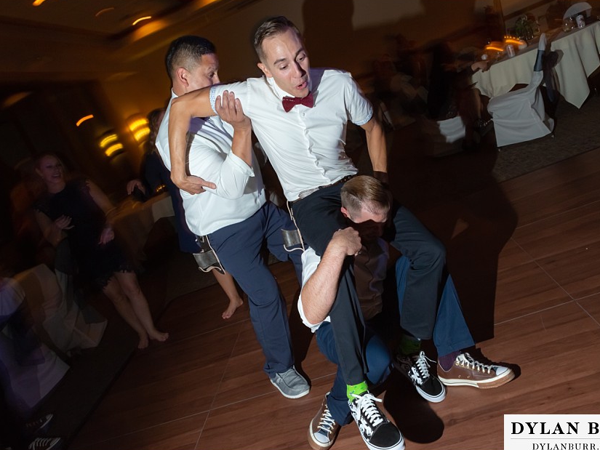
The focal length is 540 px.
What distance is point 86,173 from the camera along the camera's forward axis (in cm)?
480

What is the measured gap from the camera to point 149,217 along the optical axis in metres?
5.04

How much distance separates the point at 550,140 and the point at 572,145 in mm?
360

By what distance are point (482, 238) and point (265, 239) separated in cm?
142

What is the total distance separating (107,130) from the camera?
5.27m

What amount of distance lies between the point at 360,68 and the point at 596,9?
11.7 feet

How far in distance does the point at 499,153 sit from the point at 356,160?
174 centimetres

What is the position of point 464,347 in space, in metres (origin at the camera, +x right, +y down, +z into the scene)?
(0.61, 0.46, 2.03)

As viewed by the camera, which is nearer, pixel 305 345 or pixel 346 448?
pixel 346 448

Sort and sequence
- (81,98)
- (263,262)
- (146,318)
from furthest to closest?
1. (81,98)
2. (146,318)
3. (263,262)

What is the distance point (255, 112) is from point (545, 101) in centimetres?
429

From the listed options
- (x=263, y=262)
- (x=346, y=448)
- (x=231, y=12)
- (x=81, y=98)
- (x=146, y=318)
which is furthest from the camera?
(x=231, y=12)

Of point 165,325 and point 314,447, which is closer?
point 314,447

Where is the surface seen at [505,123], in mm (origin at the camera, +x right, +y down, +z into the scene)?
(1808, -888, 4780)

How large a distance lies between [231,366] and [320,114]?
1.49 m

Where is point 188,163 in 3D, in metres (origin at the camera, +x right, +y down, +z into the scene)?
(-0.45, -0.25, 2.18)

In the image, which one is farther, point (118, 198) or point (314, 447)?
point (118, 198)

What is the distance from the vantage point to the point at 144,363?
10.5 ft

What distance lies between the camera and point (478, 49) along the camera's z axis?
6.71 meters

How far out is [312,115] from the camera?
202 centimetres

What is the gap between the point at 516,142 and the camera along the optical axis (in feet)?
15.7

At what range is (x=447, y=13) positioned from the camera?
6.98 metres

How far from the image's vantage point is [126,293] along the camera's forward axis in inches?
126
